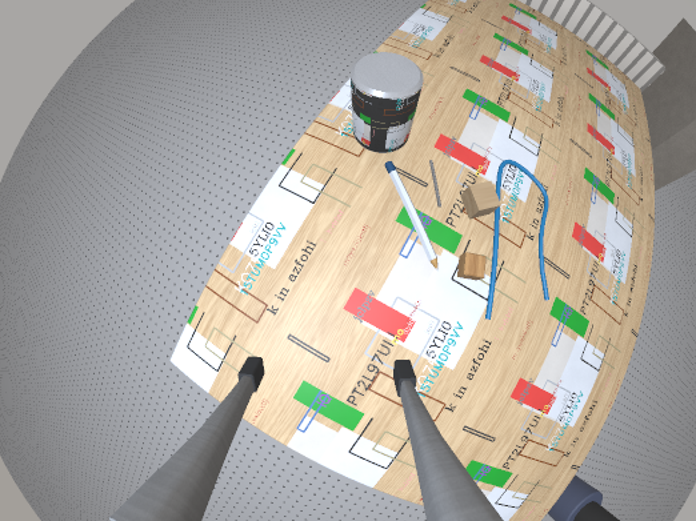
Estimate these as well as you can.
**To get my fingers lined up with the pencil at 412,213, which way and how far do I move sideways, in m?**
Taken left-right from the claw, the pencil at 412,213 is located 0.081 meters to the right.

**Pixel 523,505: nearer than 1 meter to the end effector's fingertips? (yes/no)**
yes

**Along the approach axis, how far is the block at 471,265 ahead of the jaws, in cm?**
The forward offset of the block at 471,265 from the gripper's fingertips along the gripper's pointing direction is 16.4 centimeters.

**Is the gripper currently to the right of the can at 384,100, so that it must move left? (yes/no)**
no

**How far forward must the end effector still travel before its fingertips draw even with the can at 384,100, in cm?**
The fingertips would draw even with the can at 384,100 after a forward move of 15.4 centimeters.

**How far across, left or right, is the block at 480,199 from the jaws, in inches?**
Laterally, the block at 480,199 lies away from the gripper tips by 6.2 inches to the right.

